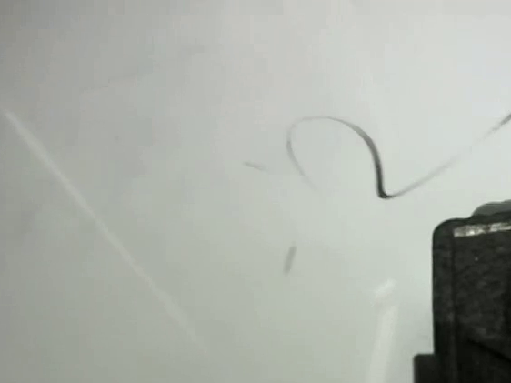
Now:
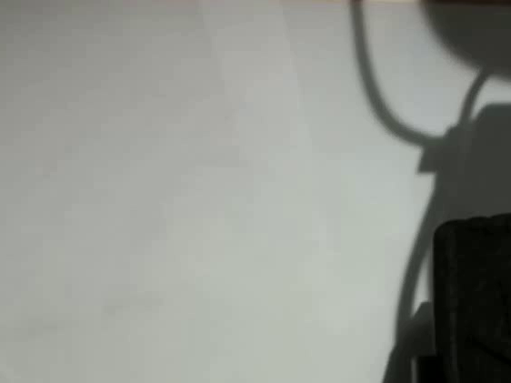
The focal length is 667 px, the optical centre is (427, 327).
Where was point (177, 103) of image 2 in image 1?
out of view
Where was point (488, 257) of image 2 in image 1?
moved
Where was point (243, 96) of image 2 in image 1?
out of view
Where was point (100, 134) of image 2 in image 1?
out of view
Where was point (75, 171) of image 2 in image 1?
out of view
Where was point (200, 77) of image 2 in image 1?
out of view
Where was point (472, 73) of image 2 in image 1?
out of view
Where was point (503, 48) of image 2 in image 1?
out of view
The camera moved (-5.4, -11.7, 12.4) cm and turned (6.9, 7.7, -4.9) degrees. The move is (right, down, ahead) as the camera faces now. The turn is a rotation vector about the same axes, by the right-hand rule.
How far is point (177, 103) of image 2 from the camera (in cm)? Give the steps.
Match in image 1: out of view, so can't triangulate
Depth ≈ 35.9 cm
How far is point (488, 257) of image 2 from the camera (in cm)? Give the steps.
Match in image 1: it moved, so can't triangulate
Depth ≈ 17.9 cm
